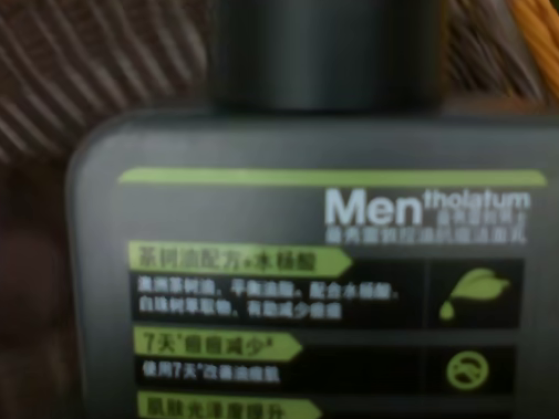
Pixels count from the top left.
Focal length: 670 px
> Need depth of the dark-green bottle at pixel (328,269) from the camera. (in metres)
~0.073 m
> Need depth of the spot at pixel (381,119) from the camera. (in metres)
~0.071 m
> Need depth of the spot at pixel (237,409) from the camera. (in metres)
~0.078 m
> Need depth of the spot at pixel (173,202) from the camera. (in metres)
~0.074 m
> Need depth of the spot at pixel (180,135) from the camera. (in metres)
~0.072 m
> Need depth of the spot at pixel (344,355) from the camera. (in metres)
~0.076 m
